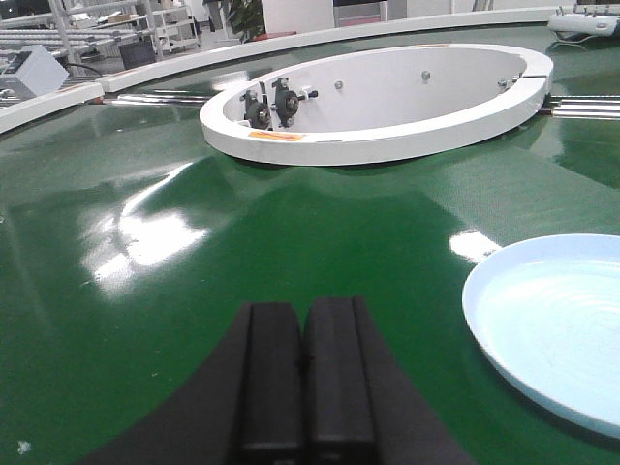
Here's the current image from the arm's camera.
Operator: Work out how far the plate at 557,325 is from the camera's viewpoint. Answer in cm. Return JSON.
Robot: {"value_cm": 30.9}
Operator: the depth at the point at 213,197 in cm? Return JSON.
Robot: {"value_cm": 58.6}
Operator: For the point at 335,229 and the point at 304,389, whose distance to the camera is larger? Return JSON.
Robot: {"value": "point at 335,229"}
